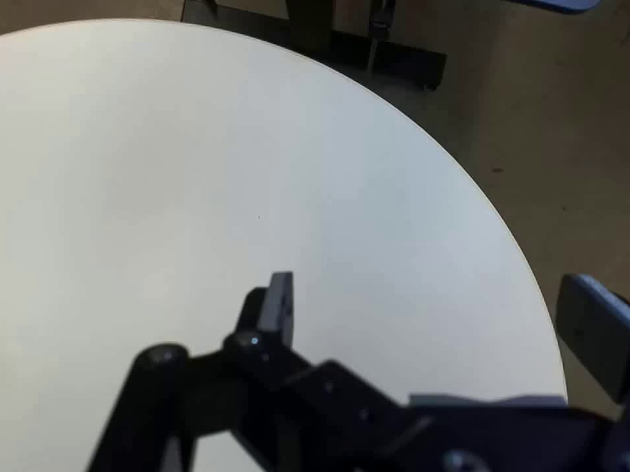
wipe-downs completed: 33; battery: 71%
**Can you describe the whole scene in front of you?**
I'm looking down at a round, pale tabletop with nothing resting on it that I can make out. Dark gripper parts show along the bottom and right edges of my view. Beyond the table there is a plain floor, with some dark objects near the top.

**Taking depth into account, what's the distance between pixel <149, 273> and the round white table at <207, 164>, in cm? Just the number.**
13.4

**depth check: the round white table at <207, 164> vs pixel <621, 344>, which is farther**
round white table at <207, 164>

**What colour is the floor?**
Brown

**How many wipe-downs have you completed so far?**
33 wipe-downs

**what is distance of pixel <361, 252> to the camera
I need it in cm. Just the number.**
51.5

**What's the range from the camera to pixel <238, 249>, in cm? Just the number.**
51.9

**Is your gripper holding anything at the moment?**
No, I don't see anything held in my gripper.

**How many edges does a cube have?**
A cube has 12 edges.

